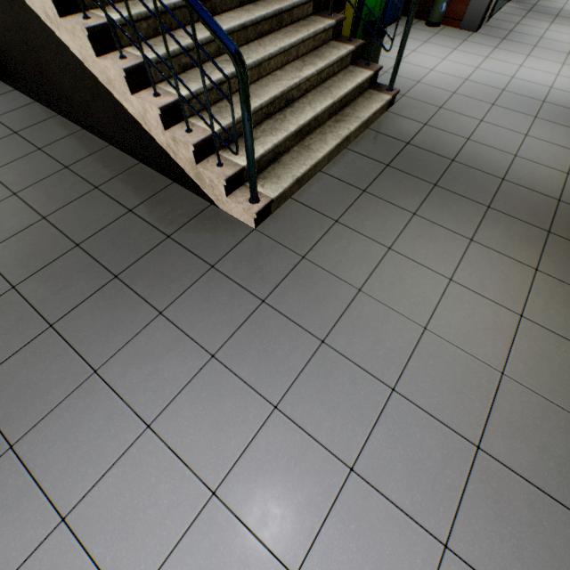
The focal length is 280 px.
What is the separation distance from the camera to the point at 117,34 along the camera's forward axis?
7.06 ft

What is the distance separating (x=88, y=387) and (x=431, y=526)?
1.97m

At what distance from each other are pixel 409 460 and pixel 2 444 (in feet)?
7.12

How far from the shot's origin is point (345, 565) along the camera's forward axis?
1.28m

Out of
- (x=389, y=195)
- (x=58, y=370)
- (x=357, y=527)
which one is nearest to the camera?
(x=357, y=527)

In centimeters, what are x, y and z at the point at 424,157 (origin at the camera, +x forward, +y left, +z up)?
(299, -146, 134)

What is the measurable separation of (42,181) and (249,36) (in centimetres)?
241

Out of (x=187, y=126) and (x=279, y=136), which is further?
(x=279, y=136)

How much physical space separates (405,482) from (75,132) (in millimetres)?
4336

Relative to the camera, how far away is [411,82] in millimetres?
3943

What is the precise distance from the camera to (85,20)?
6.73ft

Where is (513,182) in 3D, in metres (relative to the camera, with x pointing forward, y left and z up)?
(2.79, -2.23, 1.01)

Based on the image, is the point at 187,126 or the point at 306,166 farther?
the point at 306,166

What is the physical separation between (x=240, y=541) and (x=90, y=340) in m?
1.44

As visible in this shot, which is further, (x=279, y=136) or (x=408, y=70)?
(x=408, y=70)

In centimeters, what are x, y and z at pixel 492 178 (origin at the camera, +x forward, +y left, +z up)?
(281, -204, 105)

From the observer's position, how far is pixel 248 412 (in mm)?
1624

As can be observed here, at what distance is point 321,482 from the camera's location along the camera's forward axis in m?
1.45

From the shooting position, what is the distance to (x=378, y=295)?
81.2 inches

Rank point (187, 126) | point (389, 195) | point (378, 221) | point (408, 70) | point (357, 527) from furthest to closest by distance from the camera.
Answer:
point (408, 70) > point (389, 195) > point (378, 221) > point (187, 126) > point (357, 527)

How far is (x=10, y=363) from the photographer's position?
1.76 m

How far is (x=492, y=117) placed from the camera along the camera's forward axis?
3.46 m

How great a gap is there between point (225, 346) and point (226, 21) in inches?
114
